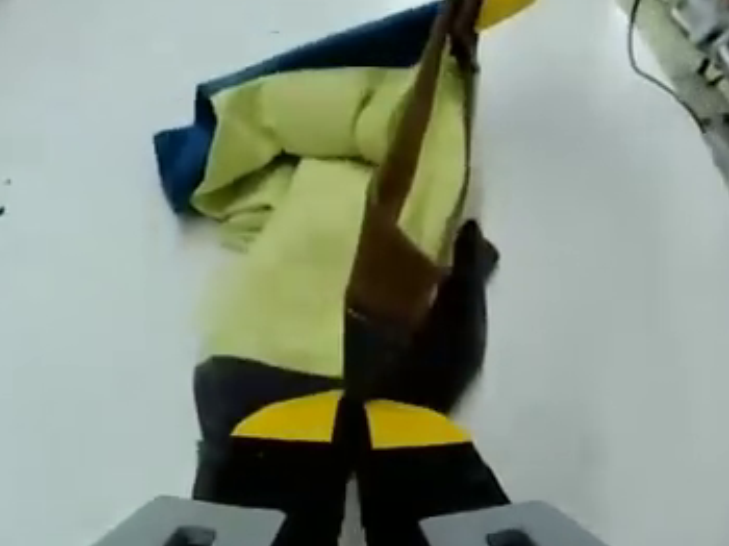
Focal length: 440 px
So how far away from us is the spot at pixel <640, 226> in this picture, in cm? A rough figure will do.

27 cm

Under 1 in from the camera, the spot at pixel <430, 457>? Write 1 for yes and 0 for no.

0

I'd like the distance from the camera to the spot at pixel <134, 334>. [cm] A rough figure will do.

21 cm

